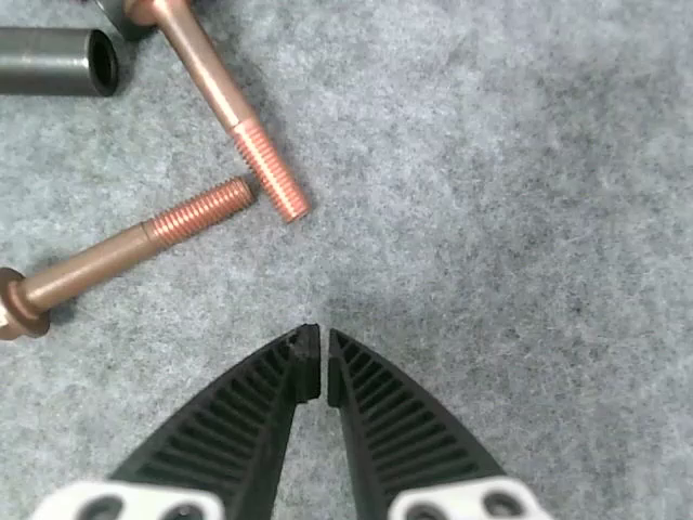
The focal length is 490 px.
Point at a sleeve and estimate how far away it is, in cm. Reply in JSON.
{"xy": [54, 63], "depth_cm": 13.0}
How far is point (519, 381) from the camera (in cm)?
13.9
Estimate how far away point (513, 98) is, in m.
0.147
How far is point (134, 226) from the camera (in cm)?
13.4
